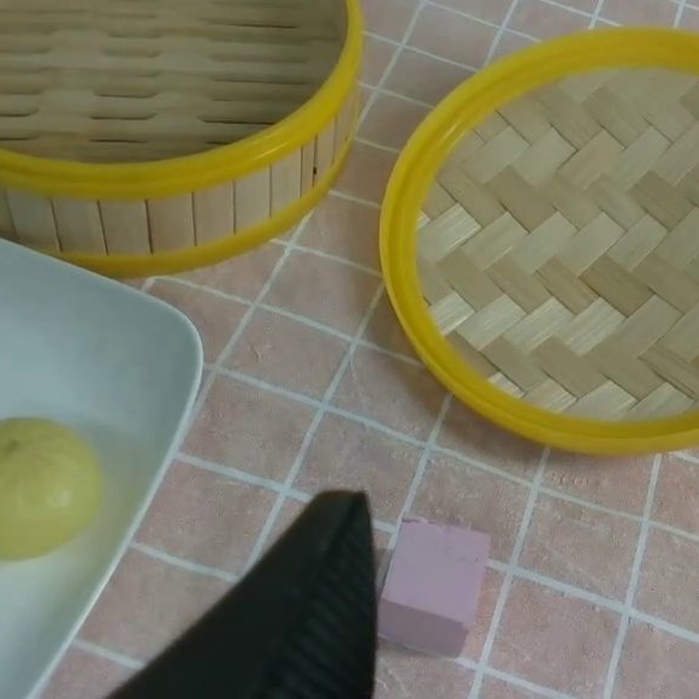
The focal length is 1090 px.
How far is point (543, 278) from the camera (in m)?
0.520
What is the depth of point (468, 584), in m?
0.398
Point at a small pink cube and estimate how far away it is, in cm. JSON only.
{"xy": [428, 604], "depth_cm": 39.1}
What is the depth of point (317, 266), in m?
0.518
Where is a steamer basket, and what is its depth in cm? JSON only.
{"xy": [107, 15], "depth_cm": 55.8}
